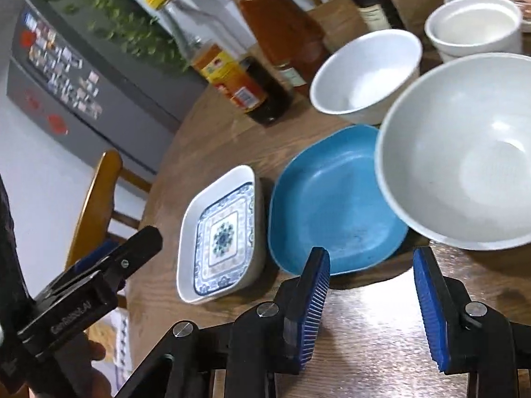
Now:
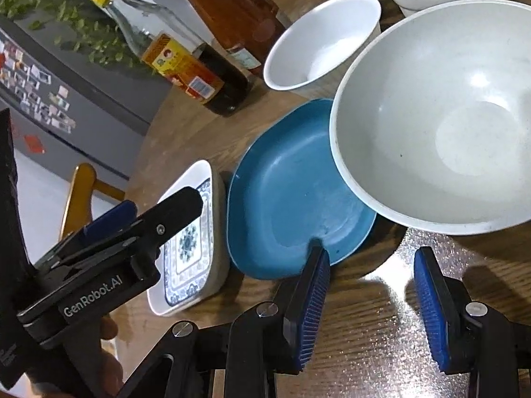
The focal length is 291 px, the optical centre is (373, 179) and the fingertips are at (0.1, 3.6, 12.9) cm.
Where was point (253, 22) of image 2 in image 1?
[300, 43]
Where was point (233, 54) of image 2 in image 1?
[280, 71]
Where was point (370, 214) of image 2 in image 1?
[401, 228]
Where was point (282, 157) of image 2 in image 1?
[322, 172]
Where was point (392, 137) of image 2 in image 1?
[425, 166]
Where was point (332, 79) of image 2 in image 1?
[376, 109]
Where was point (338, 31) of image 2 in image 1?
[380, 63]
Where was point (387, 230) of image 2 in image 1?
[413, 243]
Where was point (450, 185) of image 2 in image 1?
[469, 209]
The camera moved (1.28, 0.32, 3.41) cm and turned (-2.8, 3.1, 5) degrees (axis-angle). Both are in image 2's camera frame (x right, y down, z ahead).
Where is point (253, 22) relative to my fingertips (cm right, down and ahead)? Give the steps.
In image 1: (300, 43)
Lens distortion: too large to triangulate
Estimated depth ≈ 23.7 cm
Right of the camera ≈ -11.7 cm
Down from the camera ≈ -15.4 cm
From the fingertips = (right, down, depth) - fingertips = (-11.7, -15.4, 23.7) - (0.1, 3.6, 12.9) = (-11.8, -19.0, 10.8) cm
Is that point where the fingertips would close? no
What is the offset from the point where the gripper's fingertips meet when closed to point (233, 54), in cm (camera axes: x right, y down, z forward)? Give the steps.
In image 1: (280, 71)
Lens distortion: too large to triangulate
Estimated depth ≈ 26.0 cm
Right of the camera ≈ -14.7 cm
Down from the camera ≈ -13.2 cm
From the fingertips = (right, down, depth) - fingertips = (-14.7, -13.2, 26.0) - (0.1, 3.6, 12.9) = (-14.8, -16.8, 13.1) cm
Is that point where the fingertips would close? no
